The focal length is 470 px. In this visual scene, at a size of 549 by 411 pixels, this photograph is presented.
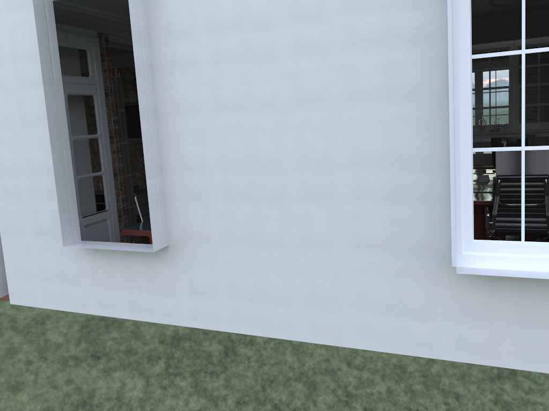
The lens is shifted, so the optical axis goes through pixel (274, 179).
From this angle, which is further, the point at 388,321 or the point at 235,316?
the point at 235,316

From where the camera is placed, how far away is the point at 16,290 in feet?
15.5

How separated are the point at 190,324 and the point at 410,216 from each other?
6.71ft

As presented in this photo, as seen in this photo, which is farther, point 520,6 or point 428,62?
point 520,6

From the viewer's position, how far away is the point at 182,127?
12.2 ft

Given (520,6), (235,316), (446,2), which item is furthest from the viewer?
(520,6)

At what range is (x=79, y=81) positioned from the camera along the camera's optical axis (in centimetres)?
517

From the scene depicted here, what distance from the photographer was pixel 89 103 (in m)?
9.25

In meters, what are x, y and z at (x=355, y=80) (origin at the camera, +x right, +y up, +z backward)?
(0.54, 0.65, -3.15)

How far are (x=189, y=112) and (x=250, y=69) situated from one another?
60cm

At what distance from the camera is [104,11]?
17.7 ft

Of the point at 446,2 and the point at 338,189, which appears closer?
the point at 446,2

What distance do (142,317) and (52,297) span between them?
1049 millimetres

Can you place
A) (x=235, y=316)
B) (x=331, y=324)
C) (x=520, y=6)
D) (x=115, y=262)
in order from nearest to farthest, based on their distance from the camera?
(x=331, y=324)
(x=235, y=316)
(x=115, y=262)
(x=520, y=6)

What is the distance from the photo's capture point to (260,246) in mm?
3603

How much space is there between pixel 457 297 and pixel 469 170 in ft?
2.83

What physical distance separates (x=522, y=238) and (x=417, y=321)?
2.92ft

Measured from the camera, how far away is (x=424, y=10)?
2930 mm

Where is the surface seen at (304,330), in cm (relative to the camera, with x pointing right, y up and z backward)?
(22, -114, -356)

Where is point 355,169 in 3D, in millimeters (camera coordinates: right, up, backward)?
(554, 66, -3235)

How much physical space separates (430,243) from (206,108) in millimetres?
1880

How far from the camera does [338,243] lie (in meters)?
3.36

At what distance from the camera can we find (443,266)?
10.2ft
